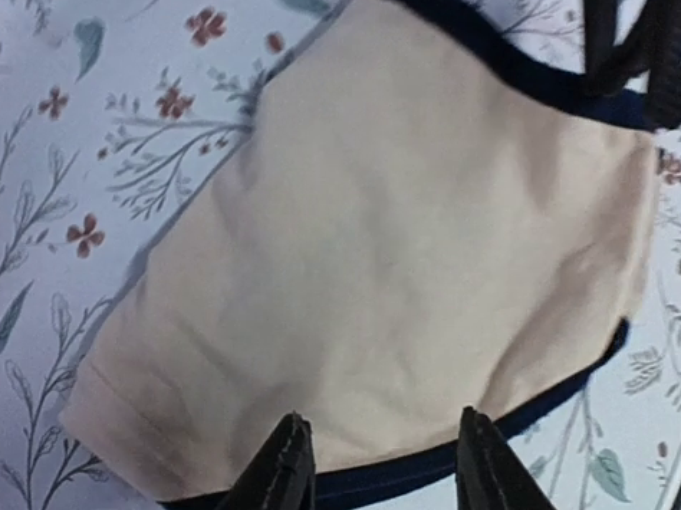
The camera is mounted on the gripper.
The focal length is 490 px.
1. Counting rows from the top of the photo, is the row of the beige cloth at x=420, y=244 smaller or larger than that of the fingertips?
The row number is smaller for the beige cloth at x=420, y=244.
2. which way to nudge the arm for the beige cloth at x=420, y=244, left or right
Going by the photo, right.
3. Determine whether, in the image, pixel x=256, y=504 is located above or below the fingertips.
In the image, pixel x=256, y=504 is below the fingertips.
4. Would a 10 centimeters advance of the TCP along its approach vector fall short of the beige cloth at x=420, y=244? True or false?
false
